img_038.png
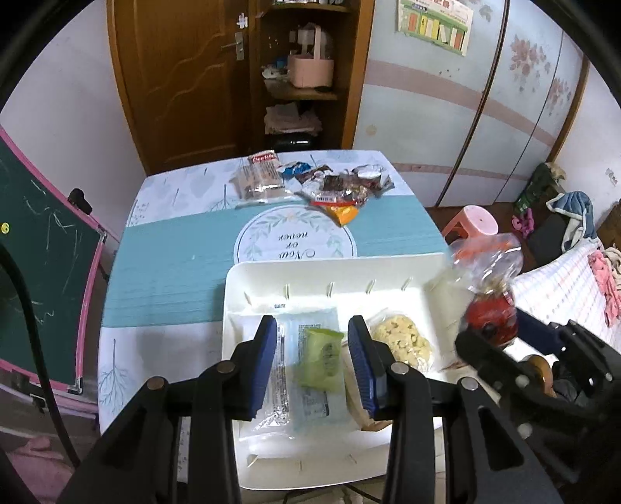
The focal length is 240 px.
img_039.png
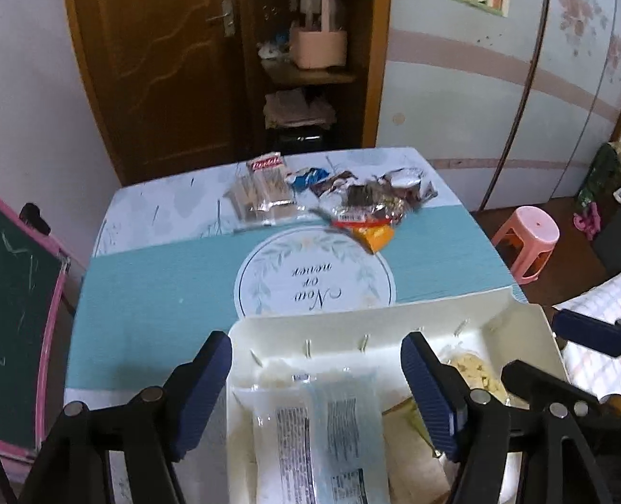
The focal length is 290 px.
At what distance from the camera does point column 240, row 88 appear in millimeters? 1297
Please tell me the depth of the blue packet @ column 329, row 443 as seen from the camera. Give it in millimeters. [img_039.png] 197
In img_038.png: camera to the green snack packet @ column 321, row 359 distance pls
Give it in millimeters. 236
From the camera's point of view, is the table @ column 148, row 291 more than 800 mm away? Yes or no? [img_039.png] no
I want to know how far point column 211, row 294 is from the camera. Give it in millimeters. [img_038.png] 336
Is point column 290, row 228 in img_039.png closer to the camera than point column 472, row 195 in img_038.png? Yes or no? yes
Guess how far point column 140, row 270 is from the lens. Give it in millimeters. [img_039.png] 381
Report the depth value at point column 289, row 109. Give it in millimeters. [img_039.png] 1167
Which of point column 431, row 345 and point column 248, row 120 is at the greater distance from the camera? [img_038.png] point column 248, row 120
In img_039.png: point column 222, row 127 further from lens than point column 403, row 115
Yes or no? yes
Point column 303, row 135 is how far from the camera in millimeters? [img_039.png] 1183
